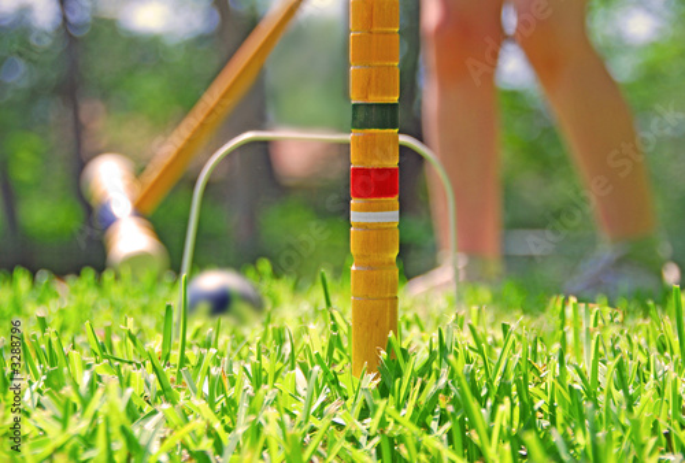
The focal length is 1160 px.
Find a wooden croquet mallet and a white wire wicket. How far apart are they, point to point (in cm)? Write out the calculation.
Wooden croquet mallet: pixel (122, 217), depth ≈ 134.2 cm
White wire wicket: pixel (300, 136), depth ≈ 88.9 cm
Offset in the image plane ≈ 22.9 cm
Depth offset = 134.2 - 88.9 = 45.3 cm
Distance = √(offset in the image plane² + depth offset²) = √(22.9² + 45.3²) = 50.8 cm
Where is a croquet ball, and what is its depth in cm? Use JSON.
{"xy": [222, 293], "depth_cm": 114.2}
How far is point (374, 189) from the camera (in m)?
0.764
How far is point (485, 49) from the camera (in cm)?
127.2
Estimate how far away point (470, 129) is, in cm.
129.1
